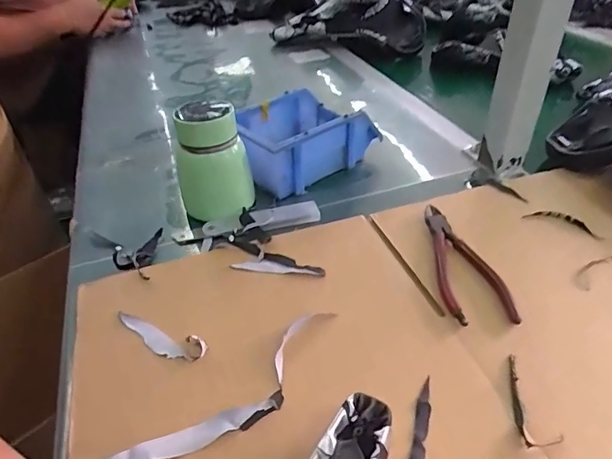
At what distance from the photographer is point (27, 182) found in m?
0.86

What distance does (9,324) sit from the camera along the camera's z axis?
0.71 meters

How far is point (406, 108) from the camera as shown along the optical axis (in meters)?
0.76

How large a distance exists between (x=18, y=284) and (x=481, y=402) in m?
0.69

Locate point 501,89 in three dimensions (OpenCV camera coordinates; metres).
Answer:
(0.223, -0.159, 0.517)

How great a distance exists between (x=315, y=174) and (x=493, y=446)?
1.152 feet

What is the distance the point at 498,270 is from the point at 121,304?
344mm

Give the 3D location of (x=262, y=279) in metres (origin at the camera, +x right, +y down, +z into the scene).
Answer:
(-0.040, 0.047, 0.421)

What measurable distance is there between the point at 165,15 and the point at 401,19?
62.4cm

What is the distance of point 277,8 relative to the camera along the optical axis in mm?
1196

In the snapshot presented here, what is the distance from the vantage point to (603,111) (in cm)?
58.9

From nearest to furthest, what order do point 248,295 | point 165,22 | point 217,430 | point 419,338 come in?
point 217,430 < point 419,338 < point 248,295 < point 165,22

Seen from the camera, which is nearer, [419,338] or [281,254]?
[419,338]

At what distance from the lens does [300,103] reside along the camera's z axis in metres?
0.62

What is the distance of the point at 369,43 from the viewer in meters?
0.93

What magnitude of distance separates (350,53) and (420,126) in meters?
0.26

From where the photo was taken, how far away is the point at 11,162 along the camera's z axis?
813 millimetres

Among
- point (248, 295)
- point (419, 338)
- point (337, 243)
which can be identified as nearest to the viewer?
point (419, 338)

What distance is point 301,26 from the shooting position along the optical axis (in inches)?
38.27

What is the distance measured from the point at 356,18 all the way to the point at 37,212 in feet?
2.48

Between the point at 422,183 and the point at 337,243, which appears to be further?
the point at 422,183

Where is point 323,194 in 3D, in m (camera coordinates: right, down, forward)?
(0.022, -0.043, 0.560)

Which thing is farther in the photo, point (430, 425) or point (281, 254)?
point (281, 254)
